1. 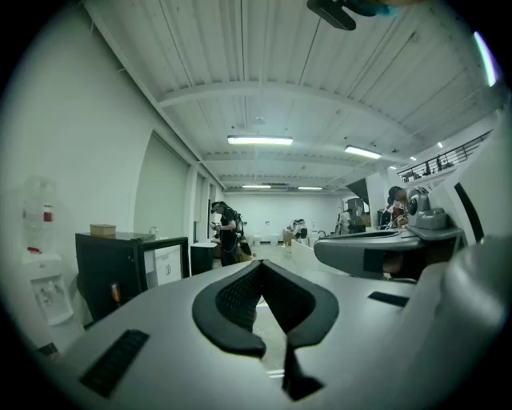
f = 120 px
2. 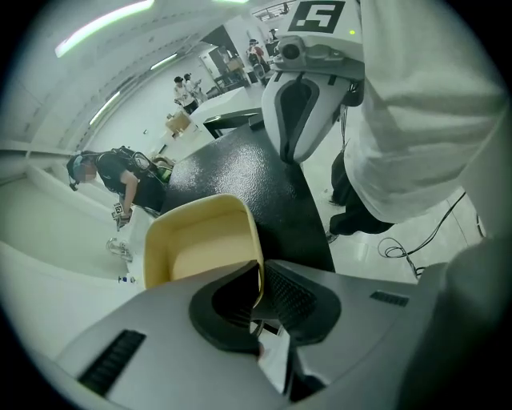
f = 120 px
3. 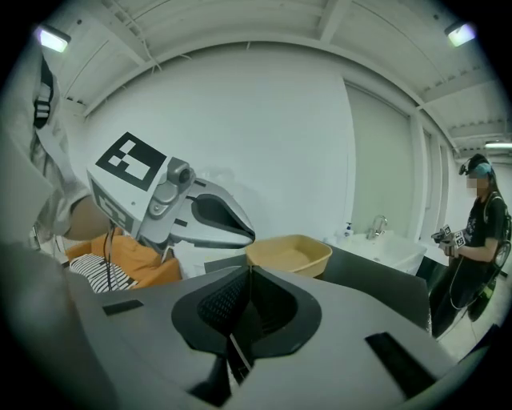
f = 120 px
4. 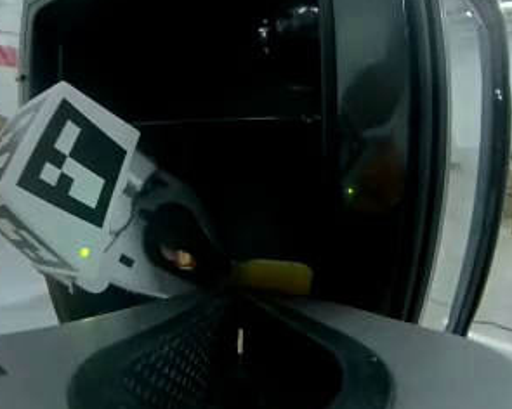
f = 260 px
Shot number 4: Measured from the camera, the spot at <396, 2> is 0.08 m away.
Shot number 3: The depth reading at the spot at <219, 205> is 0.17 m.
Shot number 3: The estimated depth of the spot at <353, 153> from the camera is 0.81 m.
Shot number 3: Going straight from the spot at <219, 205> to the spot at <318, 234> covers 0.97 m.
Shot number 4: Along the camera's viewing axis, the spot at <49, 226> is 0.11 m out.
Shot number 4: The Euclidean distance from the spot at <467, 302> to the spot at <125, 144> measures 0.53 m.
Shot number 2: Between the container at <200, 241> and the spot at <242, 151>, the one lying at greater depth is the spot at <242, 151>.
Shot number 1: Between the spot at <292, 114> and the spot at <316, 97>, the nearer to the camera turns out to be the spot at <316, 97>.
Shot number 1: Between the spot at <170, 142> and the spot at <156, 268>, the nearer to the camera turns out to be the spot at <156, 268>.
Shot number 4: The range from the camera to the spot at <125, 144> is 0.14 m.
